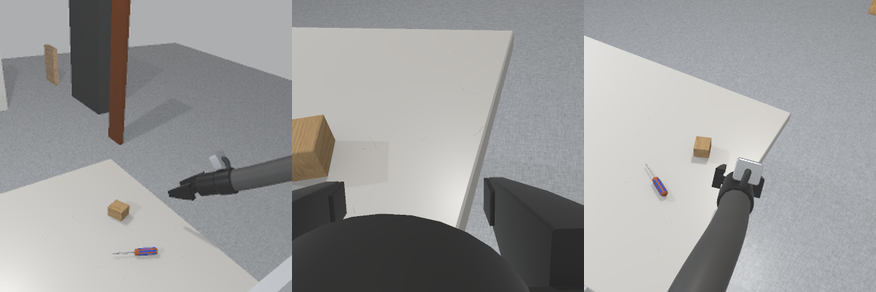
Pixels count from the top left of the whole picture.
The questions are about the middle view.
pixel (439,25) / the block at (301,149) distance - 2185 millimeters
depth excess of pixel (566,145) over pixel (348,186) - 1033 millimeters
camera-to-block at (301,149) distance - 263 millimeters
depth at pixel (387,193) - 263 millimeters
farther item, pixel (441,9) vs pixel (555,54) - Pixel (441,9)
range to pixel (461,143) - 295 millimeters
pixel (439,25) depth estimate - 2269 millimeters
